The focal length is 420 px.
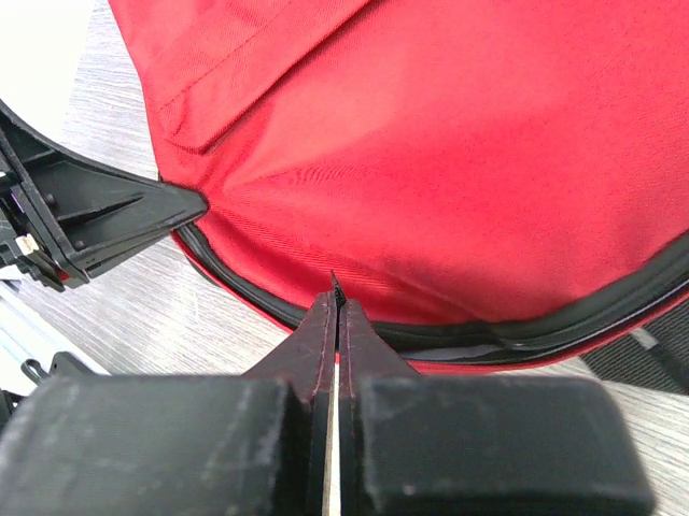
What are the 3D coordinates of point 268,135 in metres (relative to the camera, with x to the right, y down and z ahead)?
(-0.043, -0.067, 0.233)

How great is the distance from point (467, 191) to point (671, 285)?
3.29 inches

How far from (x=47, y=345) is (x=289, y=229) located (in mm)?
403

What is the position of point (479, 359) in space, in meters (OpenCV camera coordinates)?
(0.056, 0.043, 0.176)

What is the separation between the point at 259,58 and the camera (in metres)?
0.227

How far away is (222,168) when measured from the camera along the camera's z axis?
0.252m

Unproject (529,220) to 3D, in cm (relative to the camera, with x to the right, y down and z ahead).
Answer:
(7.5, -1.5, 17.3)

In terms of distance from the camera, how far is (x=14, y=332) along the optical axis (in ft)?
1.675

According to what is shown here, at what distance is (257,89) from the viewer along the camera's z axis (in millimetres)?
229

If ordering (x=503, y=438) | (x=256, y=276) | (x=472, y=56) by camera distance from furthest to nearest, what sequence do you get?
(x=256, y=276)
(x=472, y=56)
(x=503, y=438)

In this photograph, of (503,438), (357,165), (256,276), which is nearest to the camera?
(503,438)

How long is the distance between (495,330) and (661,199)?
80 millimetres

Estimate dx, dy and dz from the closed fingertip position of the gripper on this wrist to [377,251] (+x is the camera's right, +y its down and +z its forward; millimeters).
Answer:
(18, -21, 53)

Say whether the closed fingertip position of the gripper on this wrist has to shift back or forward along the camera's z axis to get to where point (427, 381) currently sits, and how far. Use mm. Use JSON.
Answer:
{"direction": "back", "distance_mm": 114}

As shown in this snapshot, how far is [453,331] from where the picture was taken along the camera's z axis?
0.186 meters

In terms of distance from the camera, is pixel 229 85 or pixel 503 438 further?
pixel 229 85

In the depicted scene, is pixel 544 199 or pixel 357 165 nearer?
pixel 544 199

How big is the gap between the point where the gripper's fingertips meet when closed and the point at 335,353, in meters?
0.050

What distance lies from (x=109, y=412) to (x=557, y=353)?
172 mm

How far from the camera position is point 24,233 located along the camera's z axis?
0.694 feet

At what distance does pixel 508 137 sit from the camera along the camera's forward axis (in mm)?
176

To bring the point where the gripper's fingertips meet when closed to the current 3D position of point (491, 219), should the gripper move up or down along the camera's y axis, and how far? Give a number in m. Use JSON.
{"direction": "up", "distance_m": 0.034}

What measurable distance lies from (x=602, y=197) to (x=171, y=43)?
24.9 cm

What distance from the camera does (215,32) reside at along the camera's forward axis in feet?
0.792

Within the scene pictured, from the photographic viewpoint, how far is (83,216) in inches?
8.90

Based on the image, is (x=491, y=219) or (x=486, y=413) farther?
(x=491, y=219)

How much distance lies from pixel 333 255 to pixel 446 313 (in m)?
0.063
